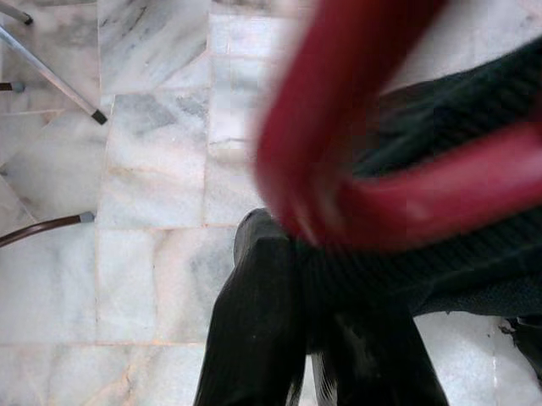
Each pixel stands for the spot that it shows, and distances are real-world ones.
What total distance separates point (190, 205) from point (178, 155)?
0.123m

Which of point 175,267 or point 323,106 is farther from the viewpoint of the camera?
point 175,267

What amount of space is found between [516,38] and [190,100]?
2.419ft

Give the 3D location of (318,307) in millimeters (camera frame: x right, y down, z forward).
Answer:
(9, 21, 68)

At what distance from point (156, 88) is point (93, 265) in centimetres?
44.3

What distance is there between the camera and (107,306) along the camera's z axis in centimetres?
76.2

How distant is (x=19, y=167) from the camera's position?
0.849m

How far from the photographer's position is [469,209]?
0.242 ft

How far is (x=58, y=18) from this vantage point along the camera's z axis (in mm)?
922

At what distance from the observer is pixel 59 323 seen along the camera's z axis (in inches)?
30.54

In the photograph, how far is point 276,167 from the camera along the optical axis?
0.411 feet

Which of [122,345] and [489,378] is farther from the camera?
[122,345]

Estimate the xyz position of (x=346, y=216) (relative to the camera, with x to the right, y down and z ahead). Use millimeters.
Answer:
(19, 4, 91)

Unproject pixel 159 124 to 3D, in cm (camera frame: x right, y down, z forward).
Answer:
(-27.2, -18.7, 81.2)

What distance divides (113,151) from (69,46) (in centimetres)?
33.5

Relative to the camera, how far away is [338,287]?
71 millimetres

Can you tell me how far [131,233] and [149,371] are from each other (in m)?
0.302

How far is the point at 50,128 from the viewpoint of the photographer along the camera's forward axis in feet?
2.806

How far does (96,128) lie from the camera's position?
83.6 centimetres

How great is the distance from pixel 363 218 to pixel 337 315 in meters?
0.030

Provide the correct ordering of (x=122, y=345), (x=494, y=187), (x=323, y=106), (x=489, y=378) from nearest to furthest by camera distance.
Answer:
(x=494, y=187) < (x=323, y=106) < (x=489, y=378) < (x=122, y=345)

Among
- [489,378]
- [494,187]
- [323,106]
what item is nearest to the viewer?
[494,187]

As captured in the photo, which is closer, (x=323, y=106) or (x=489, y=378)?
(x=323, y=106)
